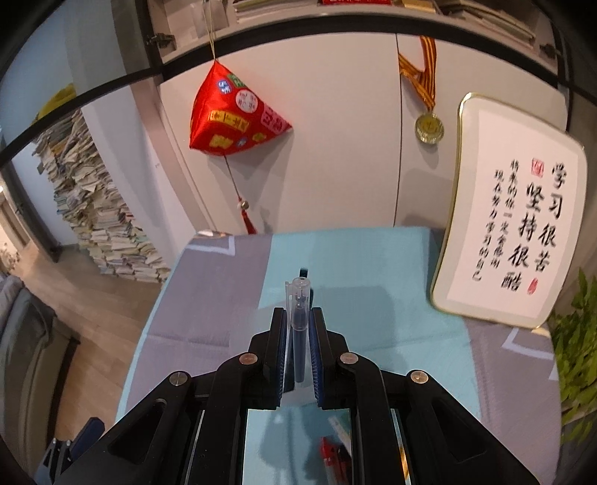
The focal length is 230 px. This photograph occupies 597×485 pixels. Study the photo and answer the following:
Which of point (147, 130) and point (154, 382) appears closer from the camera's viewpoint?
point (154, 382)

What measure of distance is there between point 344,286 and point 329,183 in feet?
1.020

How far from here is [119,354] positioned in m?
0.799

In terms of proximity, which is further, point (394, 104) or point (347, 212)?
point (347, 212)

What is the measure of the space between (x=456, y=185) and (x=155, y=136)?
582 mm

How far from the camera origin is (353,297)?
26.5cm

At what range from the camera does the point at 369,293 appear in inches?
10.43

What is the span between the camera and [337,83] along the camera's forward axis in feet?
1.113

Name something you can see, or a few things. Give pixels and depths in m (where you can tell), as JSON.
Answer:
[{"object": "framed sign", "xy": [510, 224]}, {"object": "pen", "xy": [298, 321], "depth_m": 0.120}]

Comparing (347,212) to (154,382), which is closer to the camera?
(154,382)

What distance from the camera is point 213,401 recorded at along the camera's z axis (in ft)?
0.182

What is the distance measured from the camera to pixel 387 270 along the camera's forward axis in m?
0.283

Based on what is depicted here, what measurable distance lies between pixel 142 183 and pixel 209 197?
0.200 m

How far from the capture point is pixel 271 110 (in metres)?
0.364

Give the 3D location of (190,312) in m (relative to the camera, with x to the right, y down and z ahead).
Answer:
(-0.147, 0.080, 0.286)

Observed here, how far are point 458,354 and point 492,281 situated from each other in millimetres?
89

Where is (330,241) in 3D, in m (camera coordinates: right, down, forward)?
(0.050, -0.019, 0.337)

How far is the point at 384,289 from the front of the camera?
26.4 centimetres
